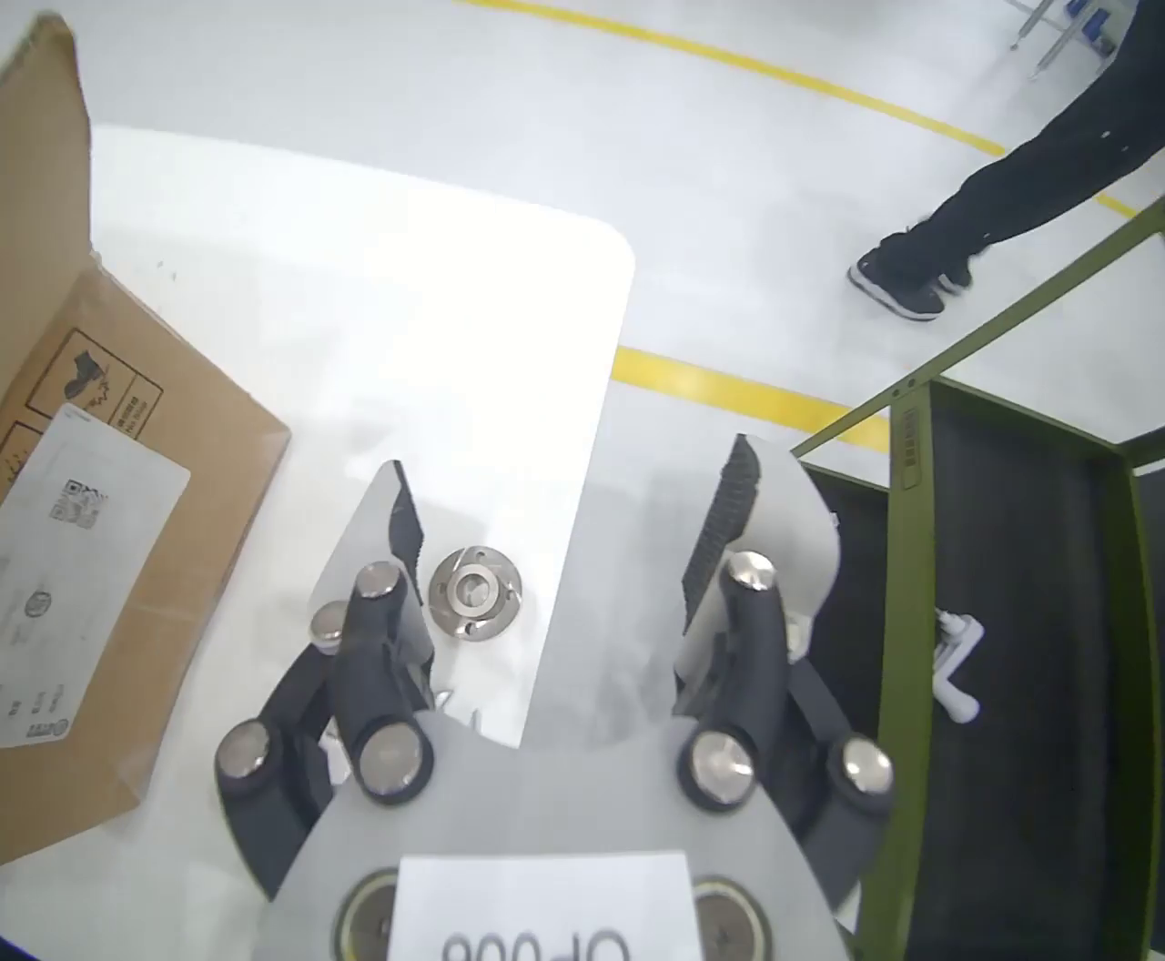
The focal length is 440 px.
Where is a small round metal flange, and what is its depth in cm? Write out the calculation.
Position in the image: (473, 593)
Edges: (440, 629), (509, 560)
Size in pixels = √((509 − 440)² + (629 − 560)²) = 98 px
Physical size ≈ 5.6 cm
Distance from the camera = focal length × physical size ÷ size in pixels = 440 × 5.6 ÷ 98 = 25.1 cm
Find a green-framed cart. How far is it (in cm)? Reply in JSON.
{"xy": [1003, 564], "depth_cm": 50.6}
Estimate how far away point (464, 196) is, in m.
0.378
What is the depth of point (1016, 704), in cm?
45.3
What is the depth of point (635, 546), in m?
0.901
